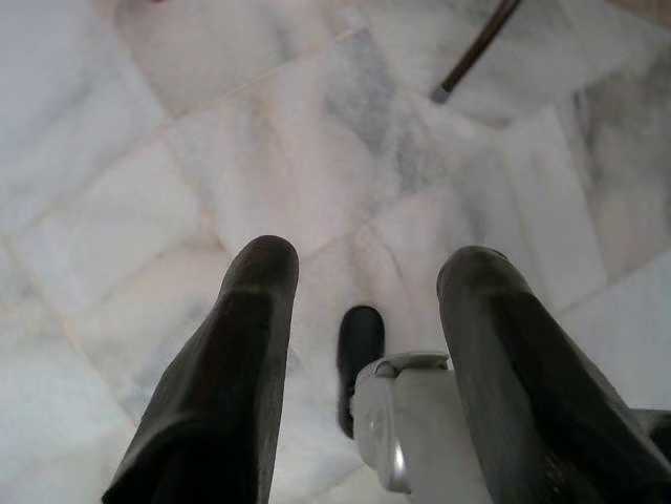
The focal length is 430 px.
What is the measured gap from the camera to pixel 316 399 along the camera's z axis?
0.644m

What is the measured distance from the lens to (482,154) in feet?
2.248

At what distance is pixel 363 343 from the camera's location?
62.0cm

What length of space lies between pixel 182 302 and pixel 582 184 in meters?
0.679

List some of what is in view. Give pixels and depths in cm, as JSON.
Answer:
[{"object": "floor", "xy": [158, 159], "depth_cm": 63.3}]

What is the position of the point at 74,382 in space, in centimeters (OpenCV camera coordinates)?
(-38.7, 19.0, 61.6)

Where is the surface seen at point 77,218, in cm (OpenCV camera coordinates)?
(-38.8, -5.1, 62.1)

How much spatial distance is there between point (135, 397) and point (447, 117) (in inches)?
25.49

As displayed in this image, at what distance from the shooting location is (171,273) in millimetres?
632

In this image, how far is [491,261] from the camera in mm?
92

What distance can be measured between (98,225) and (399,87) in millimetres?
510

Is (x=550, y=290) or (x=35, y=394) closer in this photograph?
(x=35, y=394)

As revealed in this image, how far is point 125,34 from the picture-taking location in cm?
63.2

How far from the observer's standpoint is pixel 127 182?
62.9cm

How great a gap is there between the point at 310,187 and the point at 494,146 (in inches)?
12.16

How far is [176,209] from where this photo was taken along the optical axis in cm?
63.5

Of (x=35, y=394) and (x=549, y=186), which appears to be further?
(x=549, y=186)
